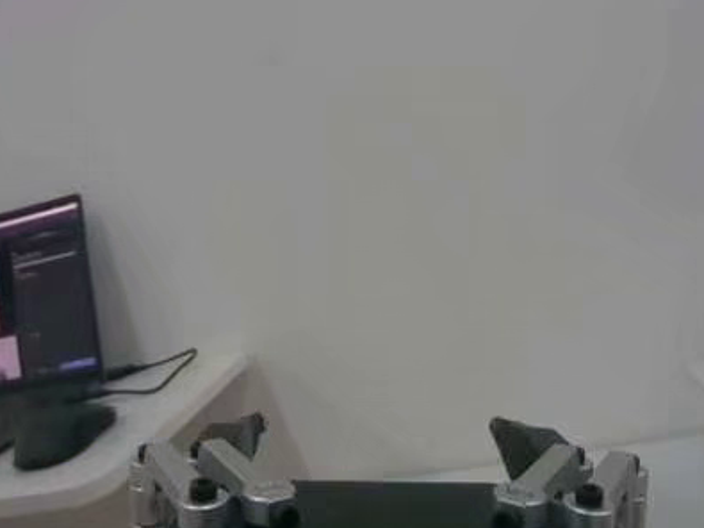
From where this photo was taken, how far away is pixel column 327, row 284?
(A) 0.30m
(B) 0.19m
(C) 0.47m
(D) 0.76m
D
Tell me the distance from the camera to pixel column 517, row 286.
(A) 0.71m
(B) 0.25m
(C) 1.21m
(D) 0.42m
A
Length of the straight line joining pixel column 25, row 31 and pixel column 592, row 191?
(A) 3.23m
(B) 1.58m
(C) 0.37m
(D) 0.77m
D
Checking: how far is pixel column 592, row 191 from my camera right now?
(A) 0.68m
(B) 0.31m
(C) 0.46m
A
Estimate the true distance between pixel column 387, row 223 and pixel column 428, row 8.
(A) 0.13m
(B) 0.07m
(C) 0.26m
(D) 0.04m
C
Tell me the distance from the viewpoint to pixel column 25, row 31.
(A) 0.57m
(B) 0.81m
B
Estimate the distance from the camera to pixel column 428, row 8.
(A) 0.46m
(B) 0.70m
B
